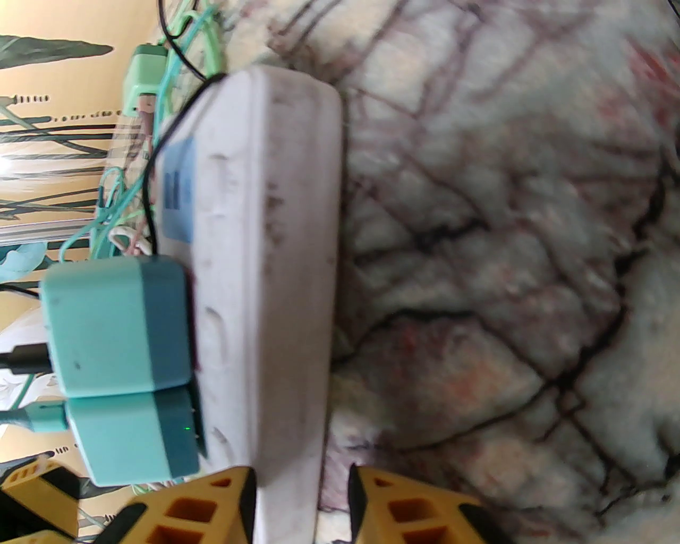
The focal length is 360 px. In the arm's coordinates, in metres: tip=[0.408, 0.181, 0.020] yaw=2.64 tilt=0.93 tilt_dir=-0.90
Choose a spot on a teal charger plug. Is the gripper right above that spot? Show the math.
Teal charger plug: pixel (117, 322)
Spot straight below the gripper: (355, 432)
Gap right in the picture ~ -0.042 m
Gap up in the picture ~ 0.035 m
Picture right, in the arm's axes = (cos(yaw), sin(yaw)) = (cos(2.64), sin(2.64)) = (-0.877, 0.481)
Picture up, in the arm's axes = (-sin(yaw), cos(yaw)) = (-0.481, -0.877)
Move = gap right * picture right + gap up * picture up = -0.042 * (-0.877, 0.481) + 0.035 * (-0.481, -0.877) = (0.020, -0.051) m
Target = tip + move = (0.408, 0.181) + (0.020, -0.051) = (0.428, 0.130) m
Distance to move = sqrt(0.020**2 + (-0.051)**2) = 0.055 m
Lined up (within 0.02 m)? 0.055 >= 0.02, so no
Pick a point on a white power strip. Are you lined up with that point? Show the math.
White power strip: pixel (248, 170)
Spot straight below the gripper: (355, 432)
Gap right in the picture ~ -0.007 m
Gap up in the picture ~ 0.073 m
Picture right, in the arm's axes = (cos(yaw), sin(yaw)) = (cos(2.64), sin(2.64)) = (-0.877, 0.481)
Picture up, in the arm's axes = (-sin(yaw), cos(yaw)) = (-0.481, -0.877)
Move = gap right * picture right + gap up * picture up = -0.007 * (-0.877, 0.481) + 0.073 * (-0.481, -0.877) = (-0.029, -0.067) m
Target = tip + move = (0.408, 0.181) + (-0.029, -0.067) = (0.379, 0.114) m
Distance to move = sqrt((-0.029)**2 + (-0.067)**2) = 0.073 m
Lined up (within 0.02 m)? 0.073 >= 0.02, so no
